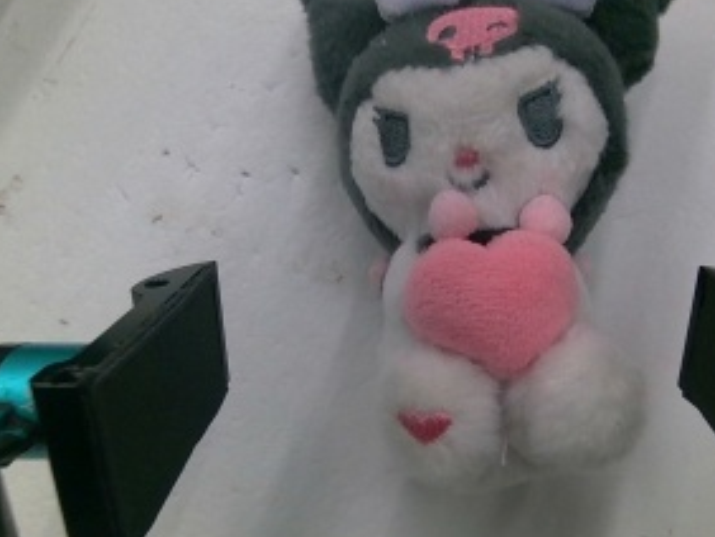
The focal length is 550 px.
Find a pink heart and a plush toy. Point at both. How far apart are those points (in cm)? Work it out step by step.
Pink heart: at (490, 295), depth ≈ 8.8 cm
Plush toy: at (477, 62), depth ≈ 10.1 cm
Difference across the image ≈ 4.2 cm
Depth difference = 10.1 - 8.8 = 1.3 cm
Distance = √(difference across the image² + depth difference²) = √(4.2² + 1.3²) = 4.4 cm
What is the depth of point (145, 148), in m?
0.161
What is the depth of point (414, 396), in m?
0.090
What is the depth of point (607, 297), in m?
0.143
